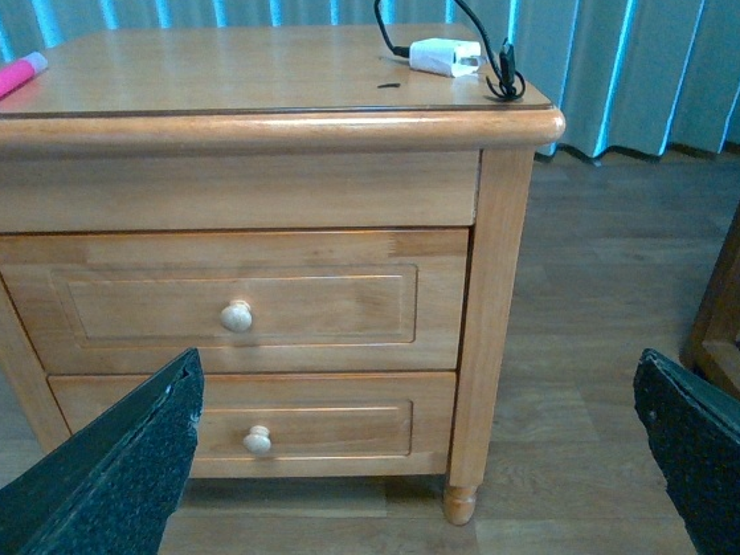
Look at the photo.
If you read the photo like a line of English text, does the drawer at [234, 302] come after or before the middle?
Answer:
before
To hold on to the pink marker at [5, 77] with a single half-width crop, which side should I cut away, left or right?
Answer:
right
To place a caption next to the pink marker at [5, 77] inside the gap between the pink marker at [5, 77] and the gripper, should it sit to the left or right of the pink marker at [5, 77]?
Answer:
right
